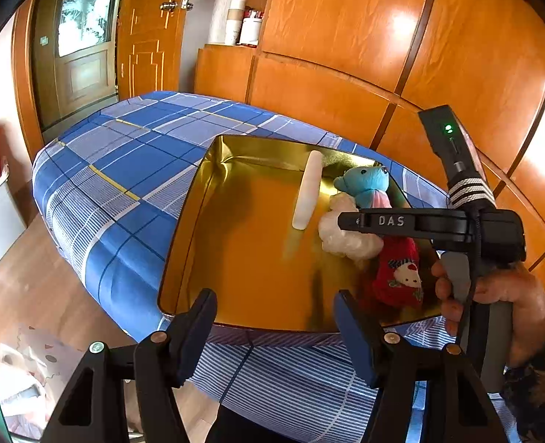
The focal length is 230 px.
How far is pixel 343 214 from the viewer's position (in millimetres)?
223

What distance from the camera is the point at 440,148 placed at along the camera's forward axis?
11.7 centimetres

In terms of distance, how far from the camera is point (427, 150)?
0.456 m

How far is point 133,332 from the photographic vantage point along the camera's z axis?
17.1 centimetres

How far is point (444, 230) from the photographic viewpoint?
0.105 meters

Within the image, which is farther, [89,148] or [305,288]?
[89,148]

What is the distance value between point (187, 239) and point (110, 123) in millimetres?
469

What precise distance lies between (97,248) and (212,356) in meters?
0.180

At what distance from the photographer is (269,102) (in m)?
0.591

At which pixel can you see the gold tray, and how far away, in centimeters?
[188, 230], 22.2 centimeters

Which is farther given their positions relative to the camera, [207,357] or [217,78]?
[217,78]

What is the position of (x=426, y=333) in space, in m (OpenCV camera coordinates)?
(0.180, 0.129, 0.194)

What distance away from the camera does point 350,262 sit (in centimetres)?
25.3

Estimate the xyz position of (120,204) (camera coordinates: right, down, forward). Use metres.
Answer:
(-0.203, -0.025, 0.251)

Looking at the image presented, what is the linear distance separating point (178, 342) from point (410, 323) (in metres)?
0.183

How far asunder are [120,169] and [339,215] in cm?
33.7

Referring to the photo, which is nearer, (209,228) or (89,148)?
(209,228)

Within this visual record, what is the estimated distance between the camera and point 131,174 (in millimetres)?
299
